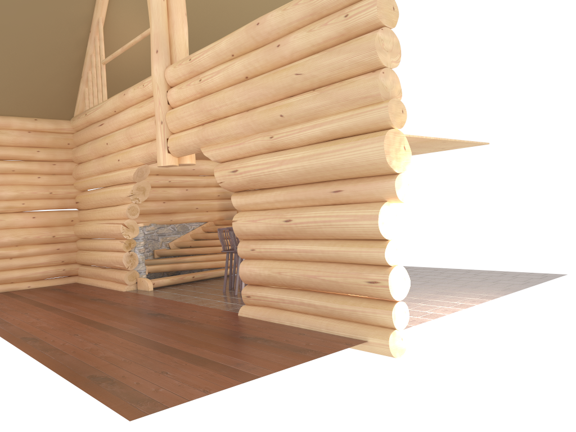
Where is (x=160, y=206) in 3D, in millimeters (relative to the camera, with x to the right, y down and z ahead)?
(-3373, -259, 13150)

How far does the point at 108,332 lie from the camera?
7175mm

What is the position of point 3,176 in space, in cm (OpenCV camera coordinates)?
(-709, -97, 1241)

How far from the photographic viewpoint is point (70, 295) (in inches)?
441

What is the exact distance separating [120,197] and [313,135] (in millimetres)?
6410

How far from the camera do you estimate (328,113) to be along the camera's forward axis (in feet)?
21.0

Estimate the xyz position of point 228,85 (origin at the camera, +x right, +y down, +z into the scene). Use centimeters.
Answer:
(-98, -214, 820)

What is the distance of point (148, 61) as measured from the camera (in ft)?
45.0

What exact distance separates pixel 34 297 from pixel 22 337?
4.42 meters

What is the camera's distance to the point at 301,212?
679 cm

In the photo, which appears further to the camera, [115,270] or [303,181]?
[115,270]

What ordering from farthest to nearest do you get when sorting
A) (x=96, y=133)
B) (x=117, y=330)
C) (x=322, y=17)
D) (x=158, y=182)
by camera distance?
(x=158, y=182)
(x=96, y=133)
(x=117, y=330)
(x=322, y=17)

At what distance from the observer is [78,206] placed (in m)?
13.6

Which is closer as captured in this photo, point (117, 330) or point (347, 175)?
point (347, 175)

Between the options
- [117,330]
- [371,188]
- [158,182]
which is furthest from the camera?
[158,182]

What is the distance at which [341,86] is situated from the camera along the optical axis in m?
6.15

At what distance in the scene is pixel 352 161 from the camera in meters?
5.98

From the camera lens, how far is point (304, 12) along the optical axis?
21.7ft

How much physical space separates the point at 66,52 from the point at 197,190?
15.6ft

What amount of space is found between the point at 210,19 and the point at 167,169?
14.5 ft

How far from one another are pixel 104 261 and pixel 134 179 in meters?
2.49

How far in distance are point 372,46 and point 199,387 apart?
4.11 meters

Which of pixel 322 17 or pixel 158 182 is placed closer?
pixel 322 17
